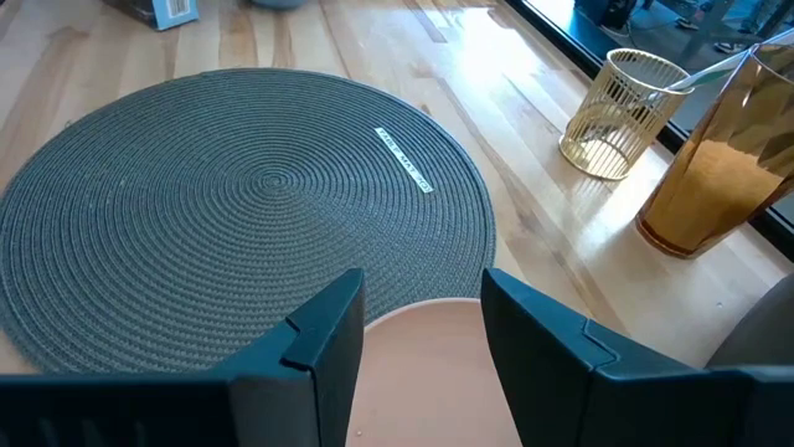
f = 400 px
- Does the amber tumbler at [728, 174] lie left or right of the jaws?
- Right.
- Quick check: fingertips to the amber tumbler at [728, 174], along the approach axis, how far?
- 18.7 centimetres.
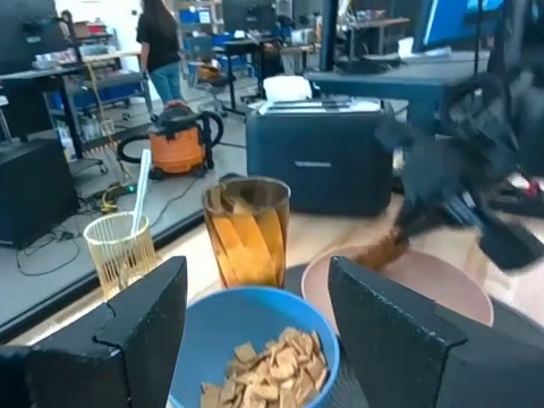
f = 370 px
- Quick check: fingertips to the amber tumbler at [246, 203], along the approach axis, how far?
- 29.3 centimetres.
